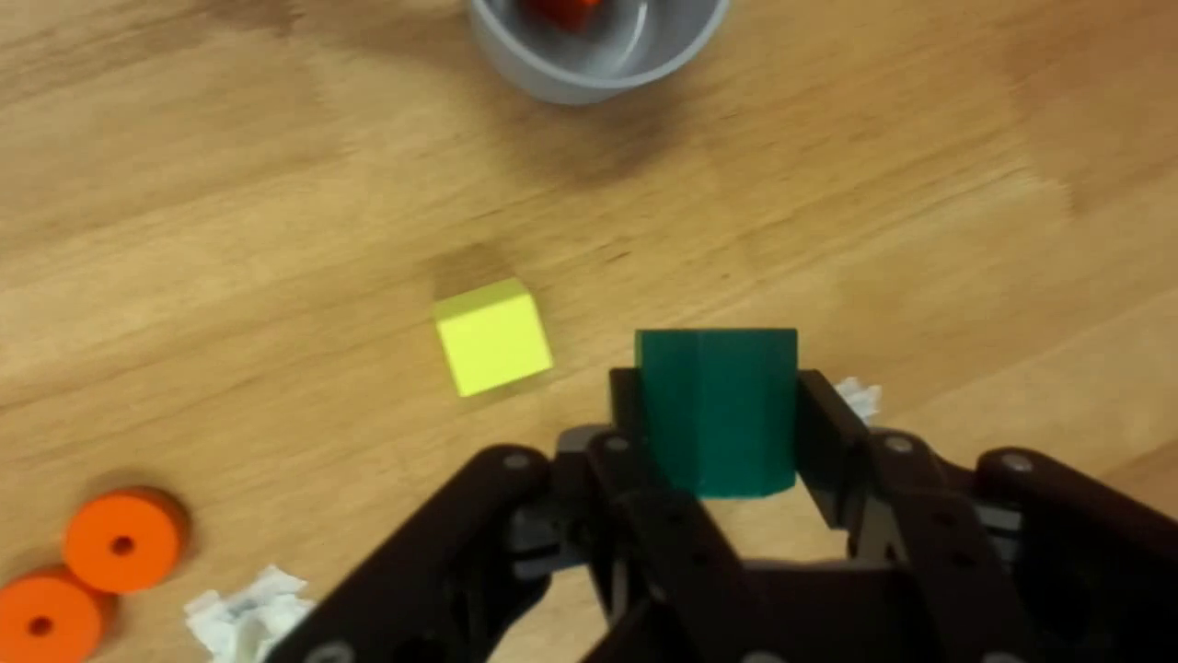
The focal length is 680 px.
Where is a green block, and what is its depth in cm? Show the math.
Position in the image: (718, 401)
Endpoints: (716, 329), (716, 498)
Size in the image = 498 - 329 = 169 px
Actual size ~ 3.9 cm
Depth = focal length * actual size / size in the image = 680 * 3.9 / 169 = 15.7 cm
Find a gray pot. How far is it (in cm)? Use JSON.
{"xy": [531, 77], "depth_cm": 22.0}
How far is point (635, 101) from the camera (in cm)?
26.7
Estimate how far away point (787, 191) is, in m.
0.287
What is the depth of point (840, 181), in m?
0.292
